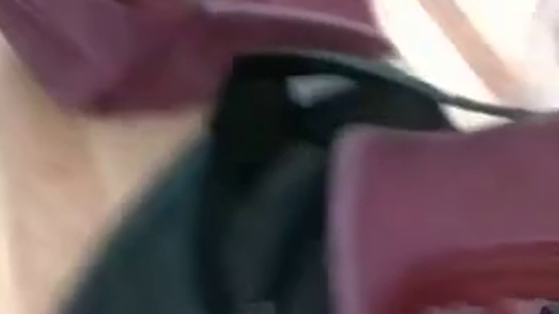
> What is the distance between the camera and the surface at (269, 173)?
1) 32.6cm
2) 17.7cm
1) 32.6cm
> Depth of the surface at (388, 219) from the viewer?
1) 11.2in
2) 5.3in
1) 11.2in
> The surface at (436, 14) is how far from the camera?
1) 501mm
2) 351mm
1) 501mm
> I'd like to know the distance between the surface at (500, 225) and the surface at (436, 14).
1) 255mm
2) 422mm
1) 255mm
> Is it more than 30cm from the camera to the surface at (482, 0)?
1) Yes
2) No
1) Yes
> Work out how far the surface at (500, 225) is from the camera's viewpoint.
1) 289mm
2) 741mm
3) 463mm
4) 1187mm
1) 289mm
